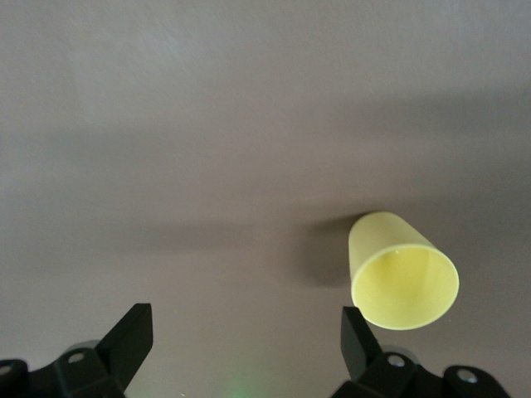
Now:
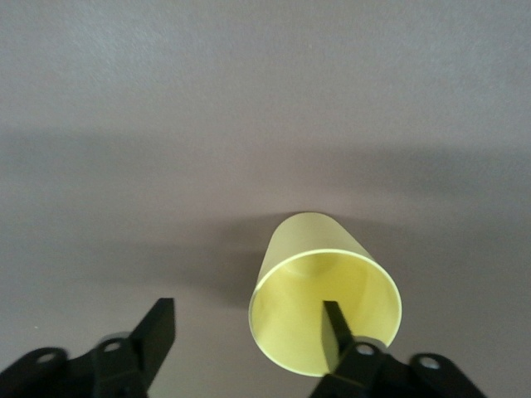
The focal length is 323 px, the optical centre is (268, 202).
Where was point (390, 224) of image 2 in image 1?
[441, 215]
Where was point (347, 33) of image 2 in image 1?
[399, 80]
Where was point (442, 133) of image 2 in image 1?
[480, 143]
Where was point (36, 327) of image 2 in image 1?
[177, 313]
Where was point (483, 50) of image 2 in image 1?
[509, 78]
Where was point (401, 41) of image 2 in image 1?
[442, 80]
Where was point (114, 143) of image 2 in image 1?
[228, 178]
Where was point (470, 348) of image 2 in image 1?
[516, 305]
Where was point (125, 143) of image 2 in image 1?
[237, 178]
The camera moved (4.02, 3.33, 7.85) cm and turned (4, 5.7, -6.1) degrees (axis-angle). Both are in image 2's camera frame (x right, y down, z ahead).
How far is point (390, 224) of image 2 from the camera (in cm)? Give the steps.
In image 1: (441, 215)
Lens distortion: small
Corrected for the turn = (441, 215) rotated by (-4, -5.7, 6.1) degrees = (399, 253)
Shift in y = 253 − 224 = 29 px
Pixels from centre = 253 − 202 = 51 px
Depth = (focal length × move down − pixels from centre × move ahead) ÷ shift = (323 × 3.33 − 51 × 7.85) ÷ 29 = (1075.59 − 400.35) ÷ 29 = 675.24 ÷ 29 = 23.3 cm
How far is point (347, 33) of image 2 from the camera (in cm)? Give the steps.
In image 1: (399, 80)
Lens distortion: small
Corrected for the turn = (399, 80) rotated by (-4, -5.7, 6.1) degrees = (371, 121)
Shift in y = 121 − 33 = 88 px
Pixels from centre = 121 − 202 = -81 px
Depth = (focal length × move down − pixels from centre × move ahead) ÷ shift = (323 × 3.33 − (-81) × 7.85) ÷ 88 = (1075.59 − (-635.85)) ÷ 88 = 1711.44 ÷ 88 = 19.4 cm
